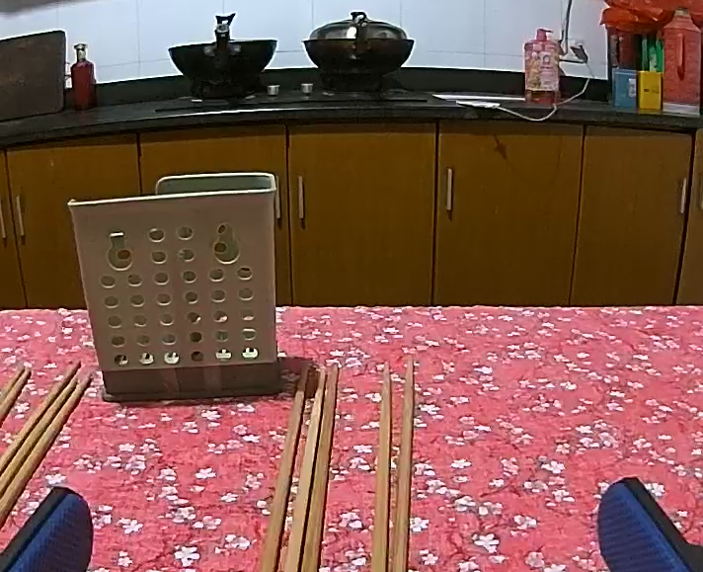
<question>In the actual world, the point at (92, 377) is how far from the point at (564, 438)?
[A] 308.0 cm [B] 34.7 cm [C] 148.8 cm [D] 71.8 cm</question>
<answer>B</answer>
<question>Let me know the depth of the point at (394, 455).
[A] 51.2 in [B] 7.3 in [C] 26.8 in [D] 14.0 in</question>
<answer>D</answer>
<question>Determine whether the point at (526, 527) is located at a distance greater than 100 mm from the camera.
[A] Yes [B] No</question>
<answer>A</answer>
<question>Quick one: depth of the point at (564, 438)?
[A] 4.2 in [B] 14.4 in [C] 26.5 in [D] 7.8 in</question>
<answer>B</answer>
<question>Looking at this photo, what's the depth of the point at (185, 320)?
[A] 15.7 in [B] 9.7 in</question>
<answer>A</answer>
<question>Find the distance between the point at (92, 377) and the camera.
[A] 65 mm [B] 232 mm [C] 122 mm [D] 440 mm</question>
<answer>D</answer>
